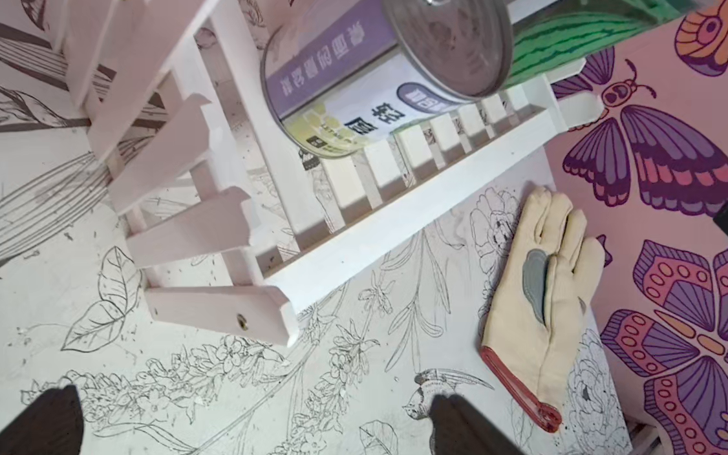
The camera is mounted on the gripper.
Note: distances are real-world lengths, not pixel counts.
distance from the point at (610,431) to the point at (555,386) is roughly 129 millimetres
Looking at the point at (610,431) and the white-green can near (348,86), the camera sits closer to the white-green can near (348,86).
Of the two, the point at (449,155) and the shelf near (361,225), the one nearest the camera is the shelf near (361,225).
